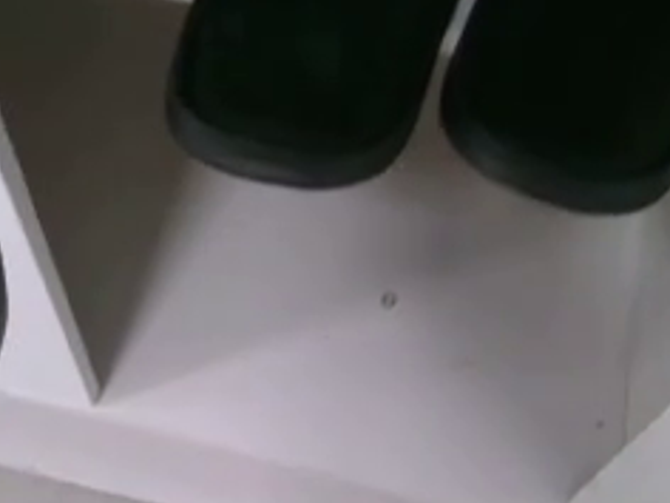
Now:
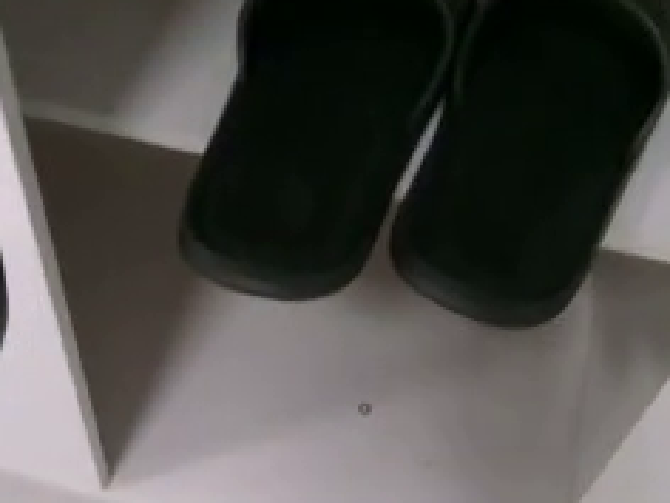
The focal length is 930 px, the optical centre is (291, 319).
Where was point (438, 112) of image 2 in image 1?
out of view
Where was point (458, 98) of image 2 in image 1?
out of view
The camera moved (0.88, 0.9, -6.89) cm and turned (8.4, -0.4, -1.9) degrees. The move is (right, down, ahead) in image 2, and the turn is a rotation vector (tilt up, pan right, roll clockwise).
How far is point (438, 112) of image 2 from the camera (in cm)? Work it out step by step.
Same point in image 1: out of view, so can't triangulate
Depth ≈ 34.9 cm
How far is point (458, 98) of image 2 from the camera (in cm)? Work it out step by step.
Same point in image 1: out of view, so can't triangulate
Depth ≈ 34.5 cm
